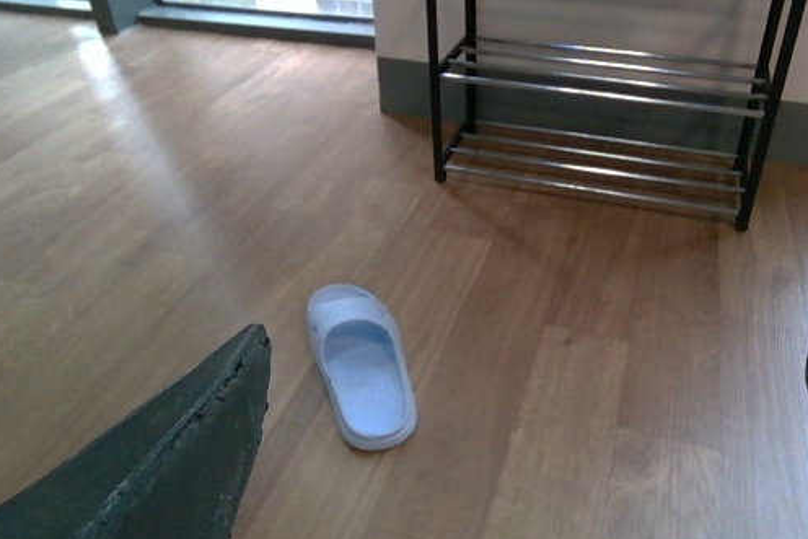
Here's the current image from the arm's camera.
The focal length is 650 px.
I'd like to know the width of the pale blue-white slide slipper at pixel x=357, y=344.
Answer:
9.4 cm
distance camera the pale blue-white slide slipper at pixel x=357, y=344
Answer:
79.0 cm
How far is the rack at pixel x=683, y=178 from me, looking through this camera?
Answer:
114.5 cm
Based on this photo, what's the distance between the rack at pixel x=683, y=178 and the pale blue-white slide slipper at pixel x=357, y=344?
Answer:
65.3 cm
